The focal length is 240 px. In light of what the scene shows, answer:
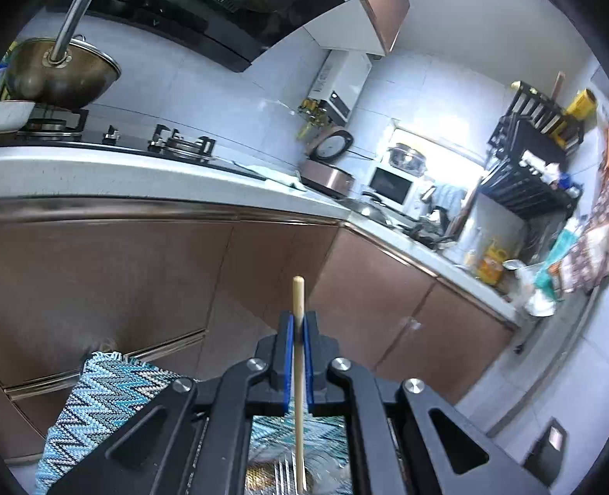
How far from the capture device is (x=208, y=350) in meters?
0.616

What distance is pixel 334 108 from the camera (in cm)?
122.8

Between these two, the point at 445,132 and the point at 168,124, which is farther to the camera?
the point at 445,132

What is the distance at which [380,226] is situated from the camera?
3.021ft

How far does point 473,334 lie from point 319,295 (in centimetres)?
71.1

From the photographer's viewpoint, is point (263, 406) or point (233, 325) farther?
point (233, 325)

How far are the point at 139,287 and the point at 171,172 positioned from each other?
205 millimetres

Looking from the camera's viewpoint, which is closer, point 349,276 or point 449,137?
point 349,276

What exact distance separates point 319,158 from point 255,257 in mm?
1044

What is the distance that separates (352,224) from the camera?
38.43 inches

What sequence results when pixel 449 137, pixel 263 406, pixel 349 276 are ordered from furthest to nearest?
pixel 449 137 → pixel 349 276 → pixel 263 406

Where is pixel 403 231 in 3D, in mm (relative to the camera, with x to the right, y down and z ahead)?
(473, -78, 1068)

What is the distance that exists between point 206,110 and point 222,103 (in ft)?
0.258

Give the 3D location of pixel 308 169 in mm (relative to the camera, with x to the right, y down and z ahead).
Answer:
(23, -463, 1365)

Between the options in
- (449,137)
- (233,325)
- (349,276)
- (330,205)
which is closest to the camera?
(233,325)

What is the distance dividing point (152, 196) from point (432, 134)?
159.0 centimetres

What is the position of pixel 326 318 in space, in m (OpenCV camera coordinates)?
(0.102, 0.325, 1.058)

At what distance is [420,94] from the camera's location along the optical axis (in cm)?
125.2

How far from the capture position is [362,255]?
3.164ft

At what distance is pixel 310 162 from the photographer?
1353 mm

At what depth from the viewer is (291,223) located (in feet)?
2.148

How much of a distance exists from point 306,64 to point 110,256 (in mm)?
1336

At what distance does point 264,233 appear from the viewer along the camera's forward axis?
1.897 ft
